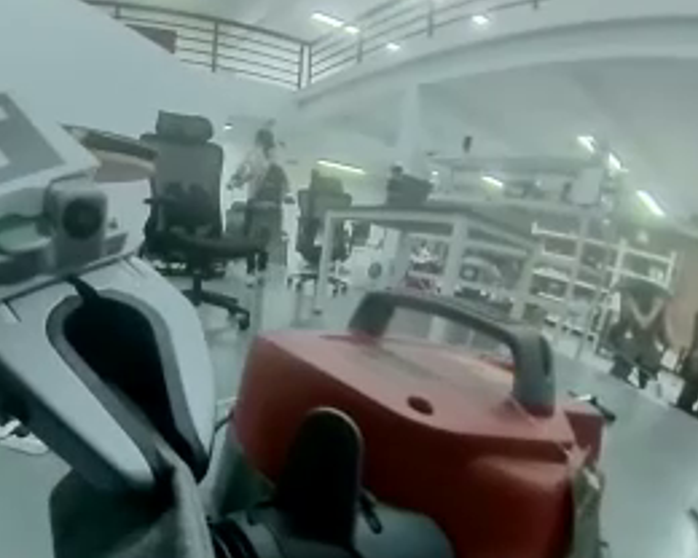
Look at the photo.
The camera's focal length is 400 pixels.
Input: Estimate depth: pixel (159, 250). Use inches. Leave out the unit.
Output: 76.6
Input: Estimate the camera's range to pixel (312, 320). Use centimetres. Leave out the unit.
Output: 263.4
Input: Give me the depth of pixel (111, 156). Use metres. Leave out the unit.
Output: 1.277
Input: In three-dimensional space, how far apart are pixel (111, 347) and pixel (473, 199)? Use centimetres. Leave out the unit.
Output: 424.7
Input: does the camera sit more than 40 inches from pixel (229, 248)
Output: yes
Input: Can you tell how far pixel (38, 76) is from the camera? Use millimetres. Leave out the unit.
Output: 2927
